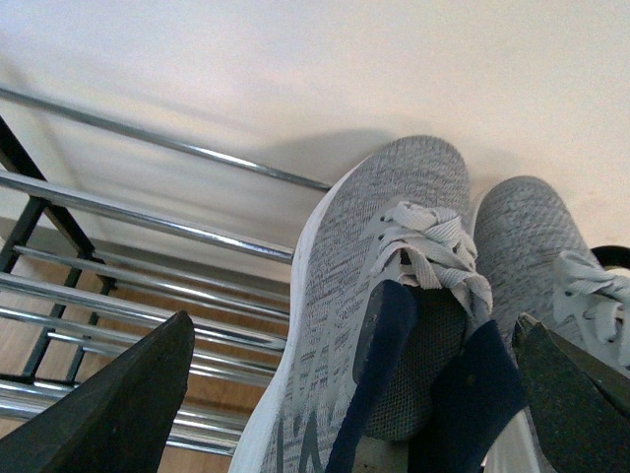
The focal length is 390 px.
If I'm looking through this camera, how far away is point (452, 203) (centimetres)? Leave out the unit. 22.7
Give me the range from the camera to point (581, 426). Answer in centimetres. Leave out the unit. 7.7
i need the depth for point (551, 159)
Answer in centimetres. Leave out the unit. 29.0
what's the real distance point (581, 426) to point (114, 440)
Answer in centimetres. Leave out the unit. 8.8
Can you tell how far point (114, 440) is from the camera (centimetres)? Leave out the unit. 6.8
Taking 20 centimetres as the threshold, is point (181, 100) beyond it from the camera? Yes
